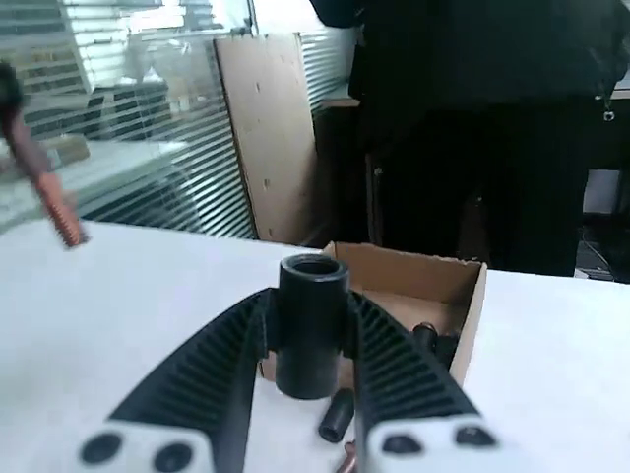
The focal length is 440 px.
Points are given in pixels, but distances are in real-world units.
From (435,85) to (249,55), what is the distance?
575mm

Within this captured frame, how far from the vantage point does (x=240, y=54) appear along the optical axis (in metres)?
1.09

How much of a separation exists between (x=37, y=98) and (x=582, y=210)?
1003 mm

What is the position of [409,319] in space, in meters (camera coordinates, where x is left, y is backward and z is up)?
(-0.080, -0.410, -0.077)

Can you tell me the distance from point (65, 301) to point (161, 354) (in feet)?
0.57

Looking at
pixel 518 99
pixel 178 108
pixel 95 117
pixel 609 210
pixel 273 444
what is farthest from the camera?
pixel 609 210

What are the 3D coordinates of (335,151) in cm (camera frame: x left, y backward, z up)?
(-4.1, -162.4, 31.3)

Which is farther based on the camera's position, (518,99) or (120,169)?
(120,169)

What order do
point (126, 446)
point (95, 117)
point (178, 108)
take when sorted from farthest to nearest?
point (178, 108) → point (95, 117) → point (126, 446)

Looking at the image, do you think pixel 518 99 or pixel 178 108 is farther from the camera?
pixel 178 108

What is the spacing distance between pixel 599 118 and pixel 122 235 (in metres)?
0.80

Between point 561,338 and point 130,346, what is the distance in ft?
1.25

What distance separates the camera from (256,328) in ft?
0.38

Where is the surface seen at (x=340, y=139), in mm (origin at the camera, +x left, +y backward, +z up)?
(-60, -1657, 363)

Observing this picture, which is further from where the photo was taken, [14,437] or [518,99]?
[518,99]

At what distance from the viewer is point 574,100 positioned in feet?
2.33

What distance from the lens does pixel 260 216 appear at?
1.22m

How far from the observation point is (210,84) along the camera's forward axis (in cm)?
106.2

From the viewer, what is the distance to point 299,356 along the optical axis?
0.441 ft

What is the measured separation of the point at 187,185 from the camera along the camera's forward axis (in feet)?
3.34

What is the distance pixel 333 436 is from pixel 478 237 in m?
0.84

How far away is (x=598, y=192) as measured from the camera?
64.53 inches

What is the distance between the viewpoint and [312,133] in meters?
1.45
